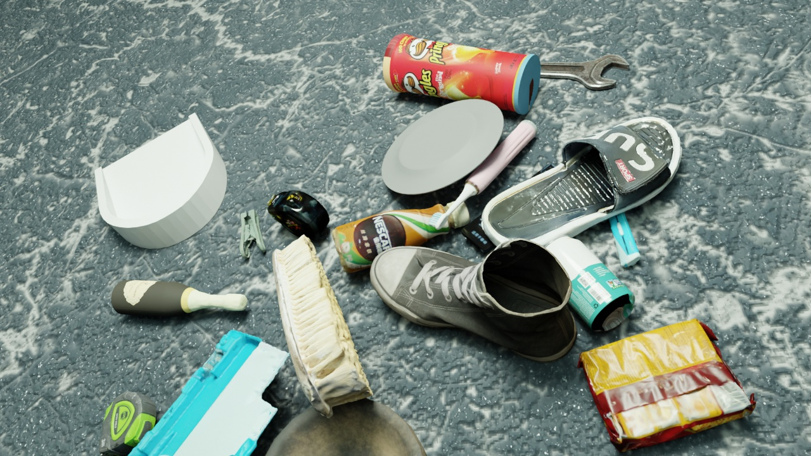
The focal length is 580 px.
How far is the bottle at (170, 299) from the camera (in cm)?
74.2
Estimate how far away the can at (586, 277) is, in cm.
61.2
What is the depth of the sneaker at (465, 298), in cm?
60.3
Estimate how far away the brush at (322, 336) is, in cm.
61.4
